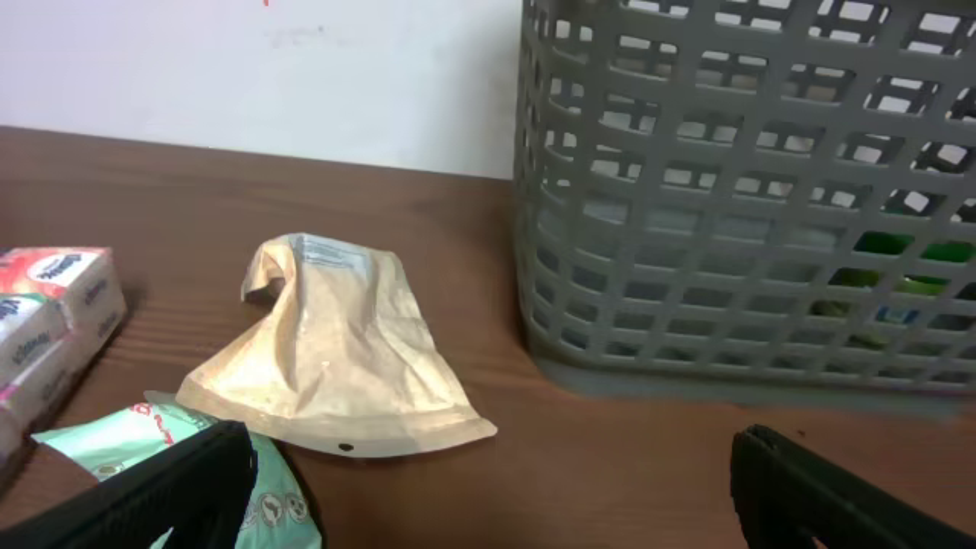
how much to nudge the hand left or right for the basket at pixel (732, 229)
right by 0.122 meters
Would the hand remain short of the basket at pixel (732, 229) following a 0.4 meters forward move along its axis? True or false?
false
